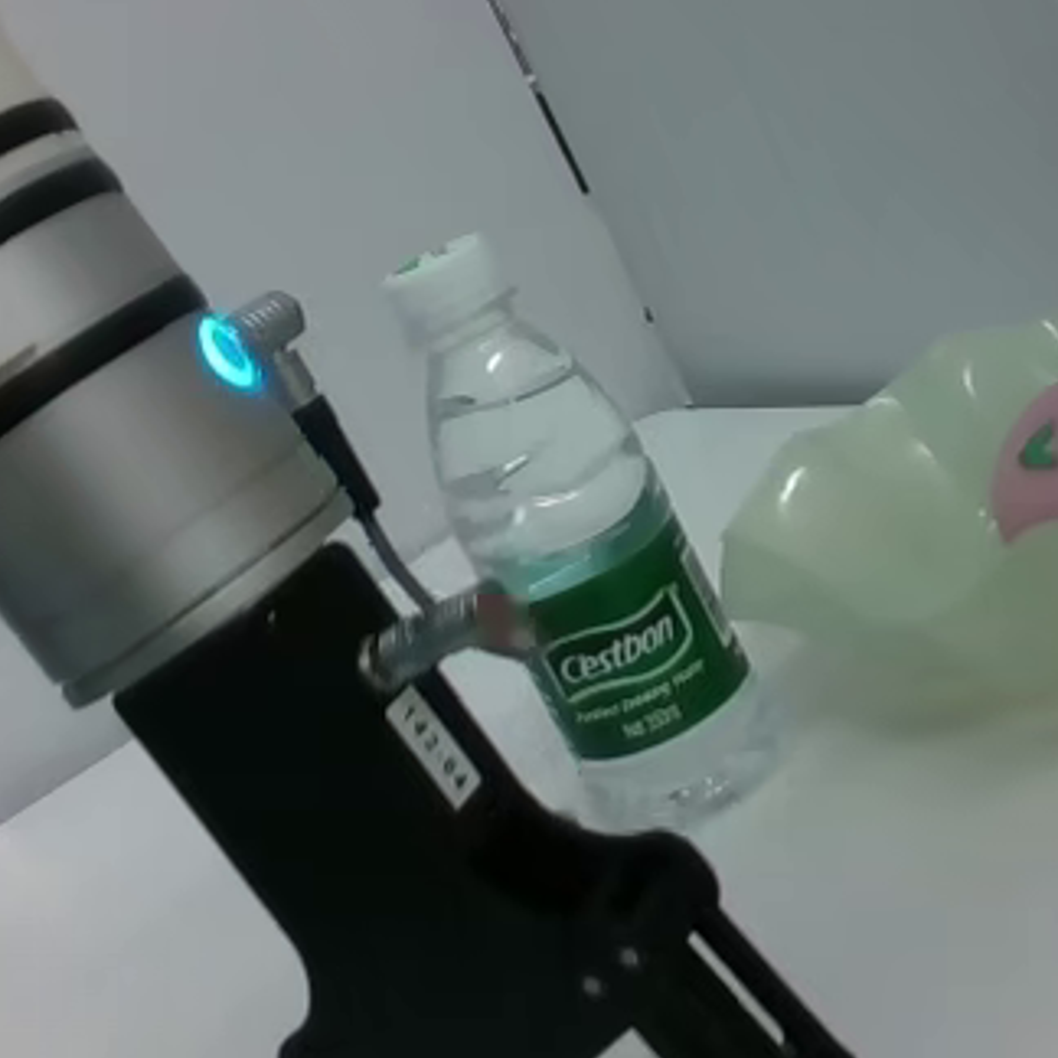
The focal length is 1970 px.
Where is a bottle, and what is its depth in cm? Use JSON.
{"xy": [556, 501], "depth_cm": 54.5}
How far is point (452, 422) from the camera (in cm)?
54.9
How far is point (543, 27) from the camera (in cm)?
95.8
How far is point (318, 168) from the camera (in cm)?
95.3
